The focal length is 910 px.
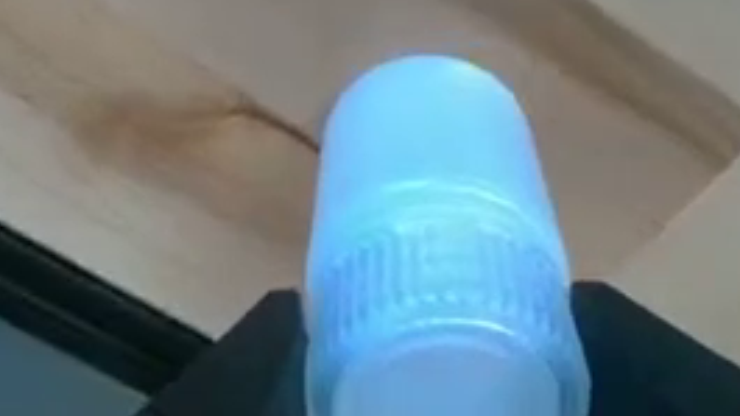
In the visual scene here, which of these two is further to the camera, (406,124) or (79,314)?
(79,314)

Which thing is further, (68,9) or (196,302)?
(196,302)

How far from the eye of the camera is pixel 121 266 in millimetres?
170

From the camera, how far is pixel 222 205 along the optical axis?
0.16 m

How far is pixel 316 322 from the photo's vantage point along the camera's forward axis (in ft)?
0.32

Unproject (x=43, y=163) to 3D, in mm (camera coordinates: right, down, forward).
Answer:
(-58, -8, 159)

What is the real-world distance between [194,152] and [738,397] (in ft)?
0.34

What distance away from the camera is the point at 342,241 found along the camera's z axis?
10.0cm

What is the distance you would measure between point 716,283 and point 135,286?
0.350 feet

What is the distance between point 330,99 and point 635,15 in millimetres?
49

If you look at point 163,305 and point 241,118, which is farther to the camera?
point 163,305

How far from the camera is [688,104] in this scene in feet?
0.47

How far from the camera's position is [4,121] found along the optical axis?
0.508 feet

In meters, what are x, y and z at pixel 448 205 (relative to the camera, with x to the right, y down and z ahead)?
(0.008, 0.000, 0.098)

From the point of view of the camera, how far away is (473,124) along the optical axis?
11.4cm

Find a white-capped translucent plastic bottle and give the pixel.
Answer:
(425, 297)

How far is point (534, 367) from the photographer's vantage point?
0.293ft

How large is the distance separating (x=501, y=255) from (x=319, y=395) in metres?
0.02
